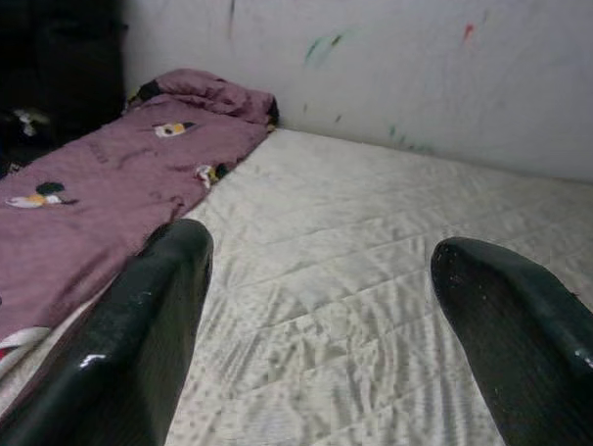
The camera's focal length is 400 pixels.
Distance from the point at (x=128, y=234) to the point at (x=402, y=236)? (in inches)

I'd say 22.2 in.

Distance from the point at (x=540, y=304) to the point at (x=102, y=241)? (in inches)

I'd say 29.4 in.

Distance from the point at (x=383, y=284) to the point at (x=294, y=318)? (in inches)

I'd say 7.5 in.

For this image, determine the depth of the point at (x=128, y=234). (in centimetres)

Somewhere near 74.1 cm.

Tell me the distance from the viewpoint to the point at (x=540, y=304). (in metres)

The camera is 0.065 m from the point at (x=540, y=304).

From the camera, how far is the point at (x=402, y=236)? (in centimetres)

Maybe 87.4 cm.

